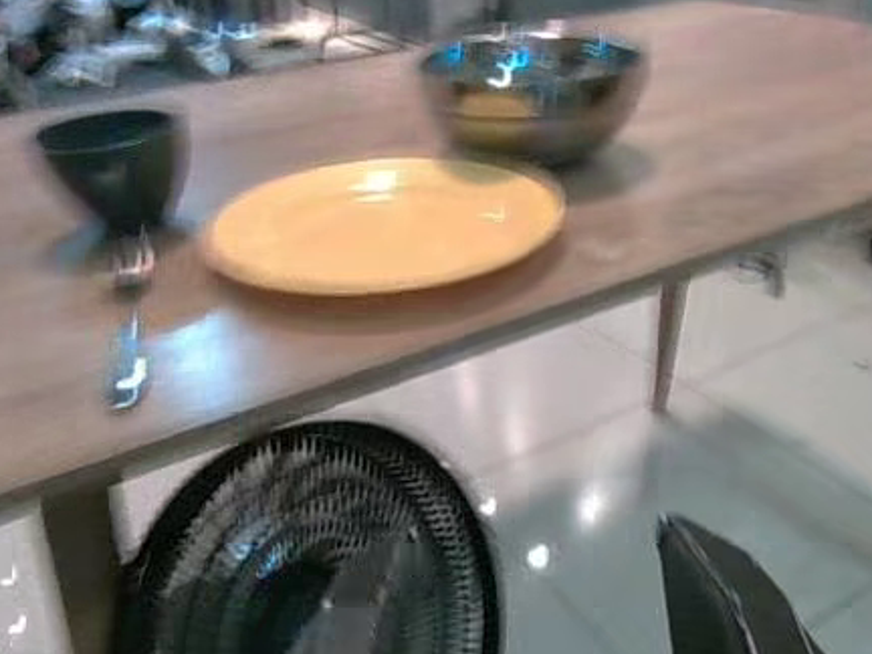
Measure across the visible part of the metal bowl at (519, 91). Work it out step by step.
True size ~ 14.1 cm
Edge pixels: (421, 76), (632, 110)
Size in the image = sqrt((632 - 421)**2 + (110 - 76)**2) = 214 px
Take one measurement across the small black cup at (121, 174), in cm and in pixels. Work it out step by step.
True size ~ 6.9 cm
Edge pixels: (64, 182), (186, 166)
Size in the image = sqrt((186 - 64)**2 + (182 - 166)**2) = 123 px
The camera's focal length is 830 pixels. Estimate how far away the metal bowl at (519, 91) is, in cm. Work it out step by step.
Depth = focal length * true size / size in the image = 830 * 14.1 / 214 = 54.7 cm
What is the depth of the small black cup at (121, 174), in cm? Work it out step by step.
Depth = focal length * true size / size in the image = 830 * 6.9 / 123 = 46.6 cm
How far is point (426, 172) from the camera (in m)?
0.525
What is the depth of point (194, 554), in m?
0.470
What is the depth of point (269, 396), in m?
0.353
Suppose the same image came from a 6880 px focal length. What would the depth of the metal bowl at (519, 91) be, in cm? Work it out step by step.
Depth = focal length * true size / size in the image = 6880 * 14.1 / 214 = 453.3 cm
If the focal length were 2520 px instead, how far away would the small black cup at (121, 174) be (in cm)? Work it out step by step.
Depth = focal length * true size / size in the image = 2520 * 6.9 / 123 = 141.4 cm
